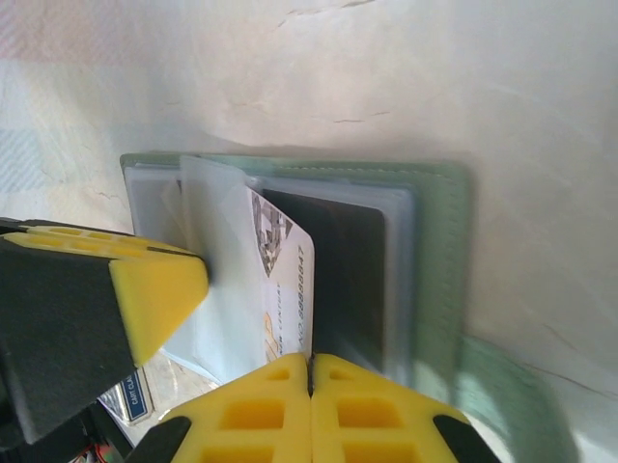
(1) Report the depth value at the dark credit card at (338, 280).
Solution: 110mm
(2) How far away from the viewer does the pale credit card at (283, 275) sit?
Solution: 108mm
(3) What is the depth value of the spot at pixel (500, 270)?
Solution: 83mm
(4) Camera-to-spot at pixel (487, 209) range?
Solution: 81mm
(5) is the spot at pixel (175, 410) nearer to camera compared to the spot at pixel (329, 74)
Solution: yes
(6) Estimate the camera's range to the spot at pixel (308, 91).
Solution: 105mm
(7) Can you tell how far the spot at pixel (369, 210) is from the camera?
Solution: 97mm
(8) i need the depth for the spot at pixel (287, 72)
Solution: 108mm
